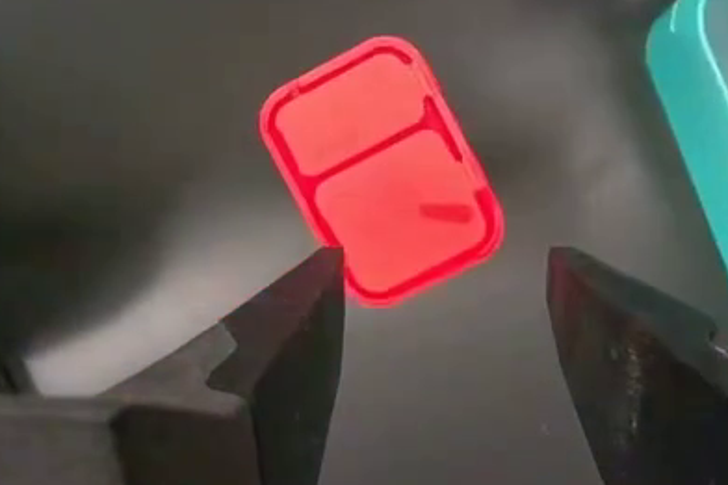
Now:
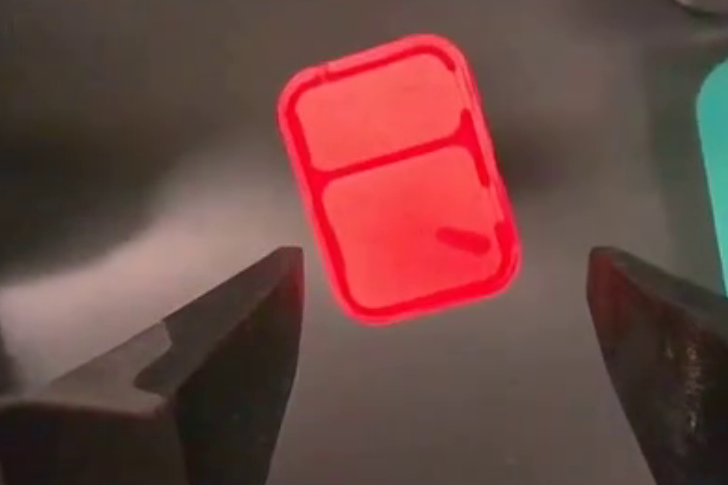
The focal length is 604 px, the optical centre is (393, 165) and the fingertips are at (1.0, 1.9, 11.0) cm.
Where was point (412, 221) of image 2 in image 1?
[398, 204]
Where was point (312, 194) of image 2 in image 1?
[306, 198]
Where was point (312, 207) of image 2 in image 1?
[308, 210]
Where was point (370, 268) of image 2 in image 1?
[370, 255]
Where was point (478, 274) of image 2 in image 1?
[467, 241]
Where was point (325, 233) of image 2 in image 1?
[324, 231]
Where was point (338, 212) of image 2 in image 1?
[332, 210]
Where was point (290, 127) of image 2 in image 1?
[275, 141]
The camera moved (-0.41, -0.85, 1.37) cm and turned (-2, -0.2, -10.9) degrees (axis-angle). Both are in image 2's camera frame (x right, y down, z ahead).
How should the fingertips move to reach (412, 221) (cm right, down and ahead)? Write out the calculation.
In image 1: (398, 204)
Lens distortion: small
Corrected for the turn = (398, 204) rotated by (2, 0.2, 10.9) degrees = (395, 183)
Parallax in y = 183 - 221 = -38 px
Pixels from centre = 183 - 165 = 18 px
Depth = (focal length * move down - pixels from centre * move ahead) / parallax = (604 * (-0.85) - 18 * 1.37) / (-38) = (-513.4 - 24.66) / (-38) = -538.06 / (-38) = 14.2 cm
Right of the camera = (x - centre x) * depth / focal length = (412 - 393) * 14.2 / 604 = 0.4 cm
Down from the camera = (y - centre y) * depth / focal length = (221 - 165) * 14.2 / 604 = 1.3 cm
Offset = (right, down, depth) - fingertips = (0.4, 1.3, 14.2) - (1.0, 1.9, 11.0) = (-0.6, -0.6, 3.2) cm
If I closed now, would that point be between the fingertips? no
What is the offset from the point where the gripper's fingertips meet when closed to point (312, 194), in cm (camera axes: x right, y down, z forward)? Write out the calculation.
In image 1: (306, 198)
Lens distortion: small
Corrected for the turn = (306, 198) rotated by (2, 0.2, 10.9) degrees = (306, 160)
Parallax in y = 160 - 194 = -34 px
Pixels from centre = 160 - 165 = -5 px
Depth = (focal length * move down - pixels from centre * move ahead) / parallax = (604 * (-0.85) - (-5) * 1.37) / (-34) = (-513.4 - (-6.85)) / (-34) = -506.55 / (-34) = 14.9 cm
Right of the camera = (x - centre x) * depth / focal length = (312 - 393) * 14.9 / 604 = -2.0 cm
Down from the camera = (y - centre y) * depth / focal length = (194 - 165) * 14.9 / 604 = 0.7 cm
Offset = (right, down, depth) - fingertips = (-2.0, 0.7, 14.9) - (1.0, 1.9, 11.0) = (-3.0, -1.2, 3.9) cm
If I closed now, would that point be between the fingertips? no
